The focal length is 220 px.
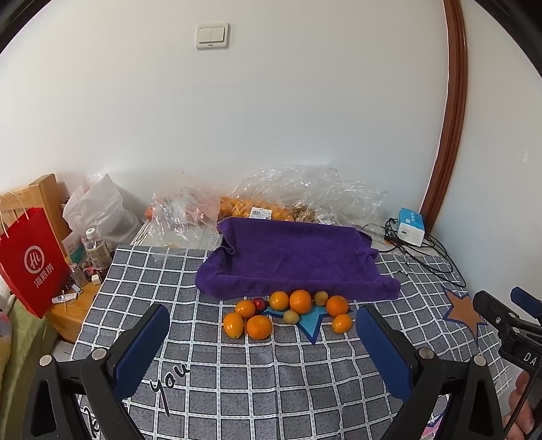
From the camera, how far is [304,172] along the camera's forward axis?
2.102 ft

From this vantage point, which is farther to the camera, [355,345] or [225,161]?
[225,161]

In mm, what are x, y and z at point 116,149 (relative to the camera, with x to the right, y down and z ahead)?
(-498, -245, 576)

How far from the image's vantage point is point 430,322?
13.00 inches

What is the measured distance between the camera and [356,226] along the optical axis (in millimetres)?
625

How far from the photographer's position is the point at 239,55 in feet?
1.595

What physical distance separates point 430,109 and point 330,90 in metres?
0.381

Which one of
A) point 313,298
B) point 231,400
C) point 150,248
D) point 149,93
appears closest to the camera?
point 231,400

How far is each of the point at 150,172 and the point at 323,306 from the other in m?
0.622

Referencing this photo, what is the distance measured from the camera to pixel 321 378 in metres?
0.255

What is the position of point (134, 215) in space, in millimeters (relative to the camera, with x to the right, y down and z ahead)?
(-443, -23, 629)

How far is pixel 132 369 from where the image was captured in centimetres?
5.9

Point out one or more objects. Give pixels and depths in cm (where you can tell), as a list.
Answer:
- red paper bag (29, 257)
- bench (267, 382): 24.2 cm
- purple towel (292, 259): 47.9 cm
- small red fruit (259, 303): 35.2 cm

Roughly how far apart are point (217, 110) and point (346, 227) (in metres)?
0.476

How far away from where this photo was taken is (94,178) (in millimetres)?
585

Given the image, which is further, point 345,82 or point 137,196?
point 137,196

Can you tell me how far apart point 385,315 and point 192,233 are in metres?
0.447

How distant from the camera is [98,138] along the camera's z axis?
1.793 ft
